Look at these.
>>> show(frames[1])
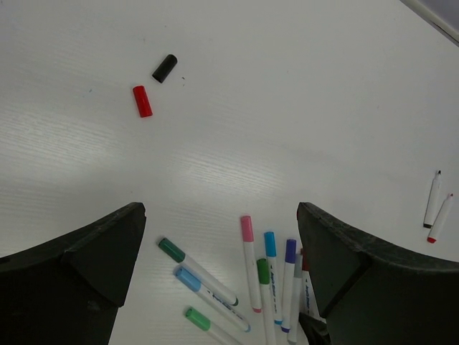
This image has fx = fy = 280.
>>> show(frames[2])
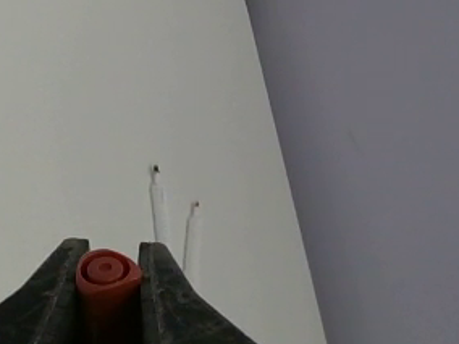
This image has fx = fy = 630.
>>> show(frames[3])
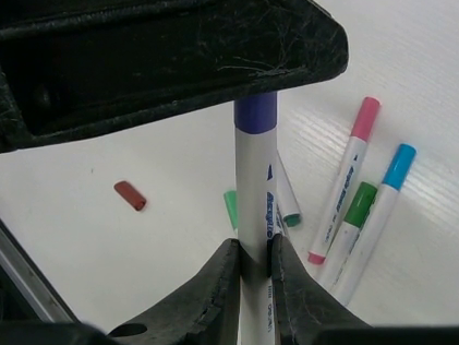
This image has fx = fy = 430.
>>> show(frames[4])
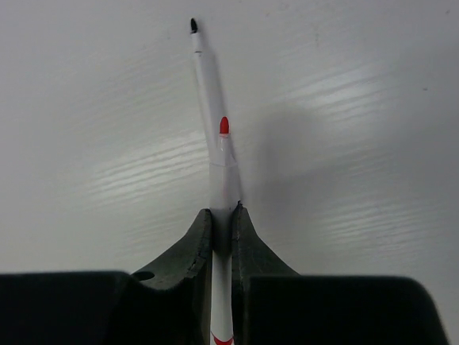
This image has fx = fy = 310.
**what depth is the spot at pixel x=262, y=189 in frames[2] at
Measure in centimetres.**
74.1 cm

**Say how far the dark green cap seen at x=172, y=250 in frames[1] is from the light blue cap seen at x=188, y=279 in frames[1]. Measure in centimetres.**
3.8 cm

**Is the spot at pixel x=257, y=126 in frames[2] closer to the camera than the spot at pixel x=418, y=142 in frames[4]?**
no

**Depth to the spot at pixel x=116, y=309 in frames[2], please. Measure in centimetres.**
11.3 cm

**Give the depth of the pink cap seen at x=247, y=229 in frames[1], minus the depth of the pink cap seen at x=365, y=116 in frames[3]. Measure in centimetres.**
4.6 cm

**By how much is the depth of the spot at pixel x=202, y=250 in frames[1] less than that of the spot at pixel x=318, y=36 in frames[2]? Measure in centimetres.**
51.8 cm

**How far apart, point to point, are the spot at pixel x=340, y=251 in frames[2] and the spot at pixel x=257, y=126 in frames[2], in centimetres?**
18.8 cm

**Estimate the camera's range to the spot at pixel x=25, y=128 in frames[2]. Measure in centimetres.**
46.6 cm

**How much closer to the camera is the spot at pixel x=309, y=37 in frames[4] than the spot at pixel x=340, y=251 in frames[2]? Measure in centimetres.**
64.5 cm

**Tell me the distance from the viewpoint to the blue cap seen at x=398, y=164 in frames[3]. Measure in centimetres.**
27.7 cm

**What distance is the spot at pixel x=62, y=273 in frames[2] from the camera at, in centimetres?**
11.5 cm

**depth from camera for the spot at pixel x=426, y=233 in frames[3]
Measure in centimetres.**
26.5 cm

